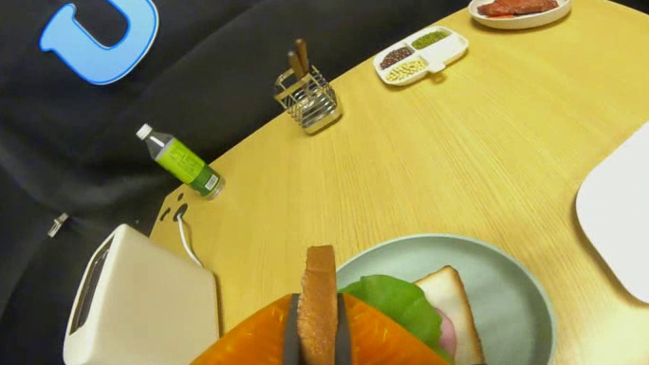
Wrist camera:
Do you think the pale green plate @ 524,306 or the white toaster @ 139,311 is closer to the camera?
Answer:
pale green plate
Give me the depth of the worktop @ 467,145. [m]
Answer:
0.301
Need to know the nearer one: the point at 152,297 or the point at 339,76.
Answer:
point at 152,297
For this image, is the point at 542,170 less than 0.5 meters away from the camera?
Answer:
yes
